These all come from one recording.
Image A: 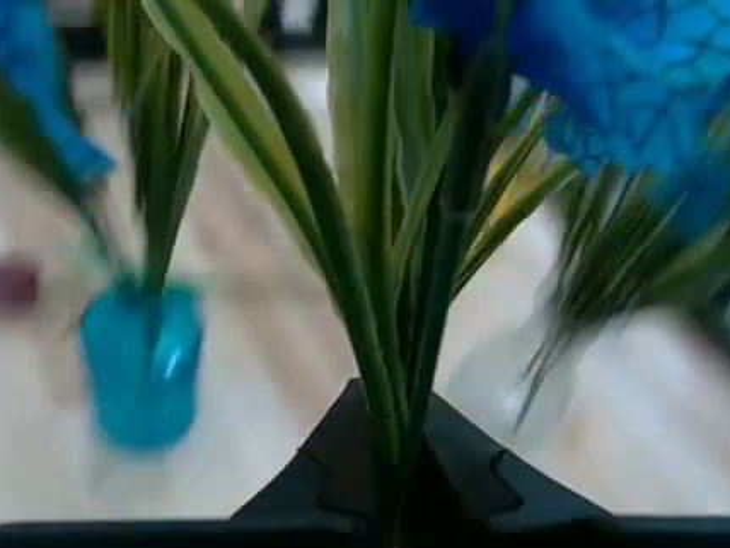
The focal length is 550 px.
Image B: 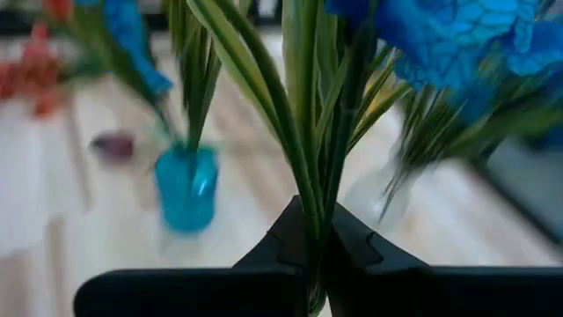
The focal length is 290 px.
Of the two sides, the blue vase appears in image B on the left.
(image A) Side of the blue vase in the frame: left.
